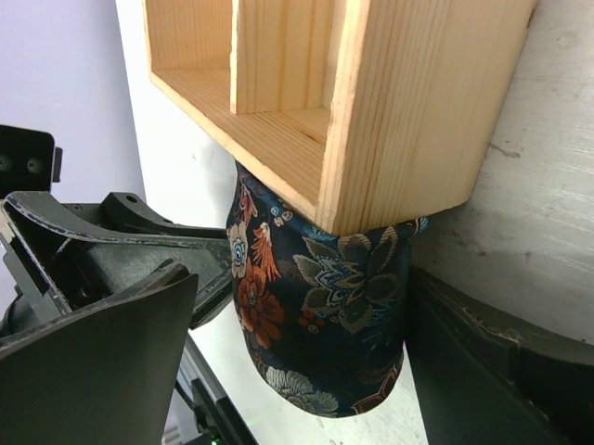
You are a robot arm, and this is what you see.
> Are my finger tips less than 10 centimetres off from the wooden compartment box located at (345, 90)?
yep
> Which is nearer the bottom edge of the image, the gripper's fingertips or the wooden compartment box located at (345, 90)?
the gripper's fingertips
